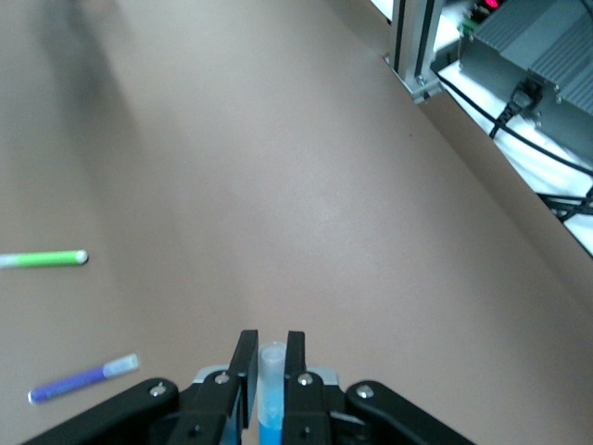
How far away does the blue marker located at (x=270, y=393) sit from the point where this was shot?
About 153 millimetres.

From this vantage point, how far off is the spot at pixel (x=262, y=339)?
About 390 millimetres.

Is the spot at pixel (x=456, y=159) more remote from the camera than the spot at pixel (x=346, y=18)?
No.

Less than 150 millimetres from the camera: is that where the spot at pixel (x=426, y=312) is?
No.

what is distance between the spot at pixel (x=301, y=275) and the blue marker located at (x=270, y=393)
About 252 millimetres.

